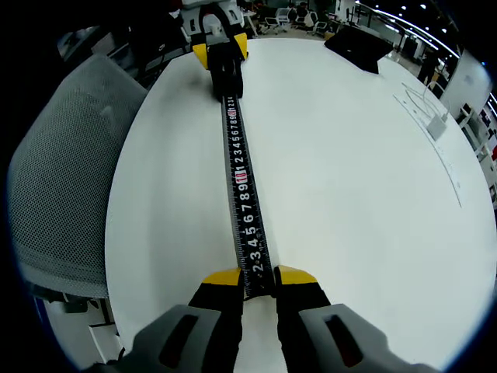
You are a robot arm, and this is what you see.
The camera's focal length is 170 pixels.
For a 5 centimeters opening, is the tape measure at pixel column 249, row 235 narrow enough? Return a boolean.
True
